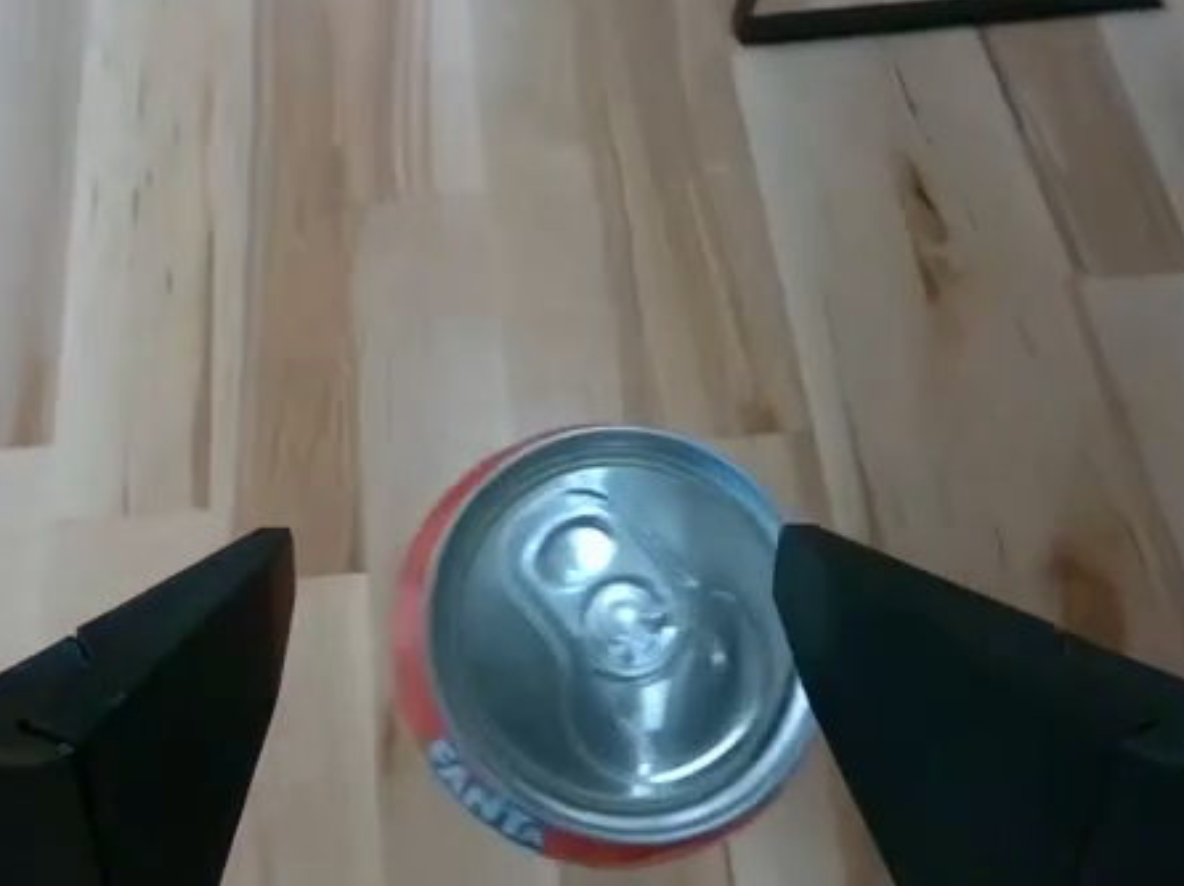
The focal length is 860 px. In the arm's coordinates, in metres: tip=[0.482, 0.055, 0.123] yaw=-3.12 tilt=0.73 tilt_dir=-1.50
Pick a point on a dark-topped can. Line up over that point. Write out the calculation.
Dark-topped can: at (598, 688)
Where the gripper would land: (542, 578)
Gap right in the picture ≈ 0.007 m
Gap up in the picture ≈ -0.014 m
Picture right, in the arm's axes = (cos(yaw), sin(yaw)) = (cos(-3.12), sin(-3.12)) = (-1.000, -0.022)
Picture up, in the arm's axes = (-sin(yaw), cos(yaw)) = (0.022, -1.000)
Move = gap right * picture right + gap up * picture up = 0.007 * (-1.000, -0.022) + (-0.014) * (0.022, -1.000) = (-0.007, 0.014) m
Target = tip + move = (0.482, 0.055) + (-0.007, 0.014) = (0.475, 0.069) m
Distance to move = sqrt((-0.007)^2 + 0.014^2) = 0.016 m
Already lined up (within 0.02 m)? 0.016 < 0.02, so yes
